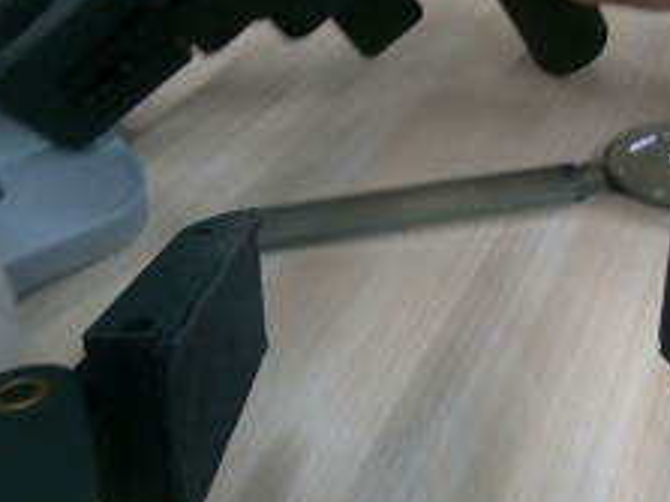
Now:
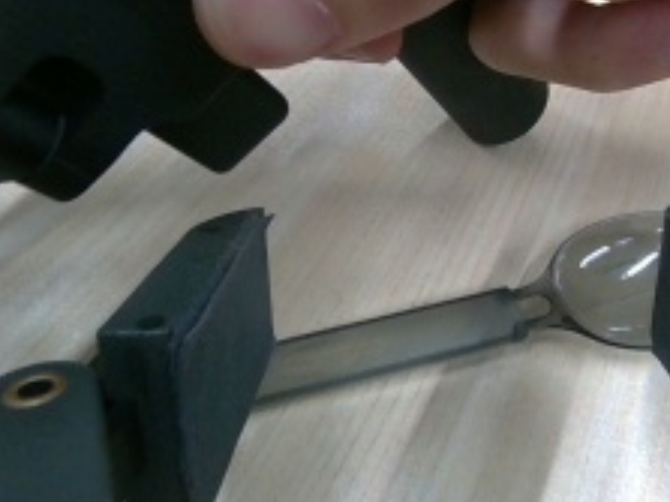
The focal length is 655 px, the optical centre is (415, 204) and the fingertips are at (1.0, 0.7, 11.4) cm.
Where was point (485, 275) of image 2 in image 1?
[555, 156]
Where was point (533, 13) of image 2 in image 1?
out of view
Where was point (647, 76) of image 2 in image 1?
out of view
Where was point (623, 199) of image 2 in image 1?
[663, 116]
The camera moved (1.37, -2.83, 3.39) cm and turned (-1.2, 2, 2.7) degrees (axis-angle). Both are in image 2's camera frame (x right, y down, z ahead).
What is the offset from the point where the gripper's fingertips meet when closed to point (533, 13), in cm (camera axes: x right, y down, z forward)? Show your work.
In image 1: out of view, so can't triangulate
Depth ≈ 9.2 cm
Right of the camera = (x - centre x) × depth / focal length = (533 - 415) × 9.2 / 655 = 1.7 cm
Down from the camera = (y - centre y) × depth / focal length = (13 - 204) × 9.2 / 655 = -2.7 cm
From the fingertips = (right, down, depth) - fingertips = (1.7, -2.7, 9.2) - (1.0, 0.7, 11.4) = (0.7, -3.4, -2.2) cm
Would closing now pinch that exact spot? no
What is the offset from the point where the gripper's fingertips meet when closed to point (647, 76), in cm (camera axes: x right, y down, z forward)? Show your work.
In image 1: out of view, so can't triangulate
Depth ≈ 8.9 cm
Right of the camera = (x - centre x) × depth / focal length = (647 - 415) × 8.9 / 655 = 3.2 cm
Down from the camera = (y - centre y) × depth / focal length = (76 - 204) × 8.9 / 655 = -1.7 cm
From the fingertips = (right, down, depth) - fingertips = (3.2, -1.7, 8.9) - (1.0, 0.7, 11.4) = (2.2, -2.4, -2.5) cm
Would closing now pinch that exact spot? no
